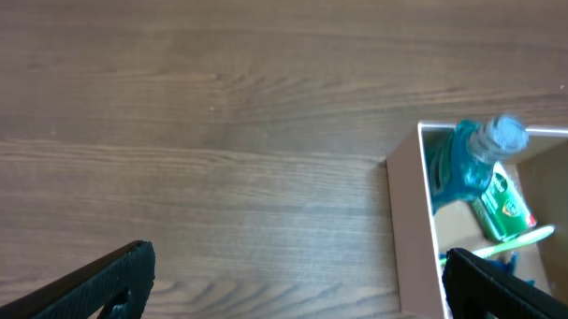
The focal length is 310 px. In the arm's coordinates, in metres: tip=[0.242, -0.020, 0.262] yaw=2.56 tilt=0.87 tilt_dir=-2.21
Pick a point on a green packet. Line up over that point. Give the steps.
Green packet: pixel (503, 212)
Spot straight below the gripper: (279, 276)
Error right in the picture ≈ 0.265 m
Error up in the picture ≈ 0.070 m
Picture right, in the arm's axes = (cos(yaw), sin(yaw)) = (cos(2.56), sin(2.56)) = (-0.836, 0.549)
Picture up, in the arm's axes = (-sin(yaw), cos(yaw)) = (-0.549, -0.836)
Move = error right × picture right + error up × picture up = 0.265 × (-0.836, 0.549) + 0.070 × (-0.549, -0.836) = (-0.260, 0.087) m
Goal = tip + move = (0.242, -0.020) + (-0.260, 0.087) = (-0.018, 0.067) m
Distance to move = √((-0.260)² + 0.087²) = 0.274 m
Already lined up (within 0.02 m)? 0.274 ≥ 0.02, so no
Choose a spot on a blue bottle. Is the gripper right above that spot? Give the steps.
Blue bottle: pixel (463, 153)
Spot straight below the gripper: (279, 276)
Error right in the picture ≈ 0.158 m
Error up in the picture ≈ 0.099 m
Picture right, in the arm's axes = (cos(yaw), sin(yaw)) = (cos(2.56), sin(2.56)) = (-0.836, 0.549)
Picture up, in the arm's axes = (-sin(yaw), cos(yaw)) = (-0.549, -0.836)
Move = error right × picture right + error up × picture up = 0.158 × (-0.836, 0.549) + 0.099 × (-0.549, -0.836) = (-0.186, 0.004) m
Goal = tip + move = (0.242, -0.020) + (-0.186, 0.004) = (0.056, -0.016) m
Distance to move = √((-0.186)² + 0.004²) = 0.186 m
Lined up (within 0.02 m)? 0.186 ≥ 0.02, so no
